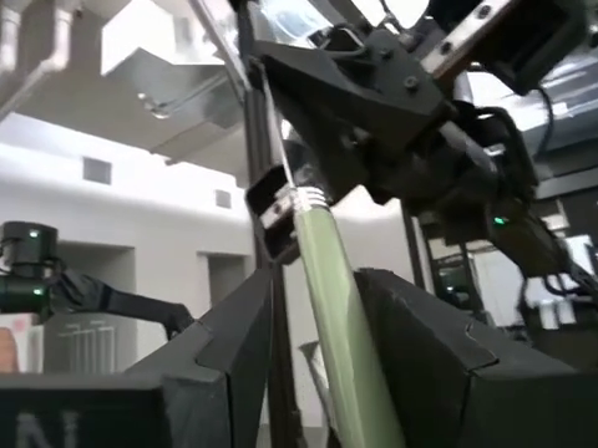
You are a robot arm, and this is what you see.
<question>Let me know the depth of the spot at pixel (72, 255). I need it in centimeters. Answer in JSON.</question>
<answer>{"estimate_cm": 354.1}</answer>
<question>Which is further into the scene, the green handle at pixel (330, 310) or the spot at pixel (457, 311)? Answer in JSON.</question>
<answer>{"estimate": "green handle at pixel (330, 310)"}</answer>
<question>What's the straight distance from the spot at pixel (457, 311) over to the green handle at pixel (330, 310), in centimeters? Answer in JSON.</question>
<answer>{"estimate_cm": 3.2}</answer>
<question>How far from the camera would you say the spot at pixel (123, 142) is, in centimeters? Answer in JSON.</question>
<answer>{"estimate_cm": 395.2}</answer>
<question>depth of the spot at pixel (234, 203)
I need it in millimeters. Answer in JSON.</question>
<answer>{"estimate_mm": 4849}</answer>
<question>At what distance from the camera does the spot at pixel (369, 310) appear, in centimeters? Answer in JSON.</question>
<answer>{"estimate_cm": 10.3}</answer>
